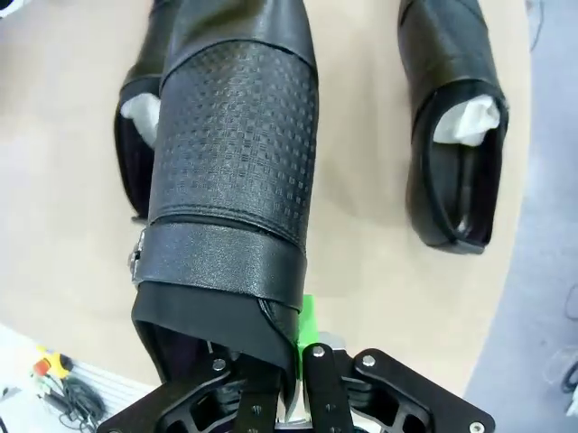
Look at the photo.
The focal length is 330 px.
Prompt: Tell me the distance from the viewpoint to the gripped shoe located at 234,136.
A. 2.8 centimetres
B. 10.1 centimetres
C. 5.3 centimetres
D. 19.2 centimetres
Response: B

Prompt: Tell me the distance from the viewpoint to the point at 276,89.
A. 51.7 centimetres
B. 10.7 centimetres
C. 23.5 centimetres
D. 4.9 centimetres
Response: B

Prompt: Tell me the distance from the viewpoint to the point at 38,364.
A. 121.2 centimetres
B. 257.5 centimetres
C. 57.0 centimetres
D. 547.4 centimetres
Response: C

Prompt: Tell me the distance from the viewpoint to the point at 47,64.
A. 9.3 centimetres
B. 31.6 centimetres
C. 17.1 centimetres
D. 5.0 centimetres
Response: B

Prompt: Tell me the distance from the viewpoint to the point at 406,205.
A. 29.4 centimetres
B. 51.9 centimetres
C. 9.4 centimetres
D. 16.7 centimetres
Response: A

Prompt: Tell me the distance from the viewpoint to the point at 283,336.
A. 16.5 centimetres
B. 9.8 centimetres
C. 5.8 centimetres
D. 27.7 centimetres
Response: B

